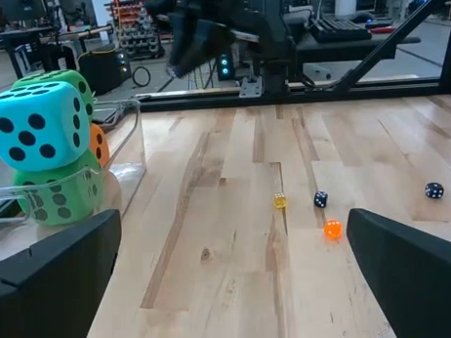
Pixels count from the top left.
As the wrist camera sees it, which direction, right or left, takes the gripper away from contact with the orange-red die near (x=100, y=147)?

right

From the camera's view, if a tape measure were pulled out from the orange-red die near (x=100, y=147) to reach the gripper, which way would it extend, right or left?

right

